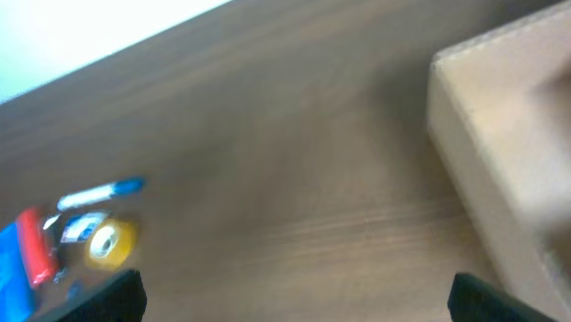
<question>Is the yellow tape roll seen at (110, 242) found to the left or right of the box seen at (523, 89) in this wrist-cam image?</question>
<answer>Left.</answer>
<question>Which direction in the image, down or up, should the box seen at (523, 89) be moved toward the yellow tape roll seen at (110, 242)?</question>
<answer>Down.</answer>
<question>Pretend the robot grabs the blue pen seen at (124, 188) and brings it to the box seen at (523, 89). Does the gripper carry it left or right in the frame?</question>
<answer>Right.</answer>
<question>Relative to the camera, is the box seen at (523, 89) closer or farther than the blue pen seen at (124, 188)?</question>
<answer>Closer.</answer>
